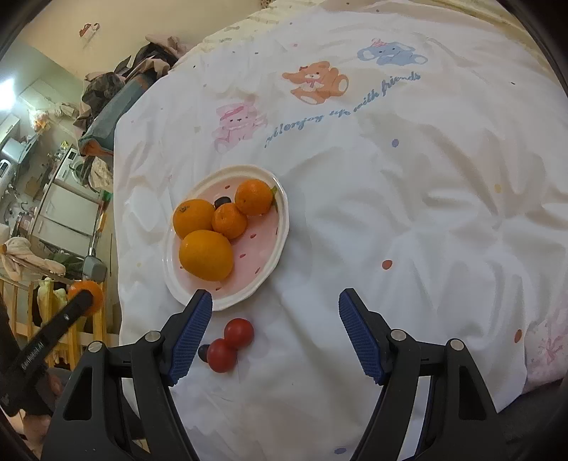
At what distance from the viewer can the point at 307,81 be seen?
30.8cm

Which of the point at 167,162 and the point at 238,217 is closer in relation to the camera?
the point at 238,217

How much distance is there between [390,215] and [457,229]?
0.071m

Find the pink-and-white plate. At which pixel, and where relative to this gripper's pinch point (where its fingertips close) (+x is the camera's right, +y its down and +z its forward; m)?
[273,245], offset (-0.003, -0.027, 0.106)

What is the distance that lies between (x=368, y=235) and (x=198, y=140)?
0.353 m

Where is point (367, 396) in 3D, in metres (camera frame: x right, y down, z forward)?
(0.072, 0.125, 0.124)

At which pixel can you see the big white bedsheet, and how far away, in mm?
[408, 219], 182 mm

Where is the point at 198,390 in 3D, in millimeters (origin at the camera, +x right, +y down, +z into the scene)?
(-93, 187, 204)

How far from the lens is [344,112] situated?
0.849 feet

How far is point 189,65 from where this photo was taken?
582 millimetres

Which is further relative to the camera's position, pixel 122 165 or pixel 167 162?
pixel 122 165

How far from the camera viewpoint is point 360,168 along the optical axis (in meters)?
0.218

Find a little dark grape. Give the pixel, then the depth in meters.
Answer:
[203,352], 0.219 meters

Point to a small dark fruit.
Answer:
(222,202)

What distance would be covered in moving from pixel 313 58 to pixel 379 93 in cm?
19.8

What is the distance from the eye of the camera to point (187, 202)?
0.890ft

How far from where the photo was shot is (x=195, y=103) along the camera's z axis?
1.488 feet

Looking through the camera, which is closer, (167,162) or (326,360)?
(326,360)

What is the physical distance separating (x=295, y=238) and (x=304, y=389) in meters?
0.152

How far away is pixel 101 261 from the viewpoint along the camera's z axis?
4.986 ft

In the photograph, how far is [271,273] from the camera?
0.228 meters
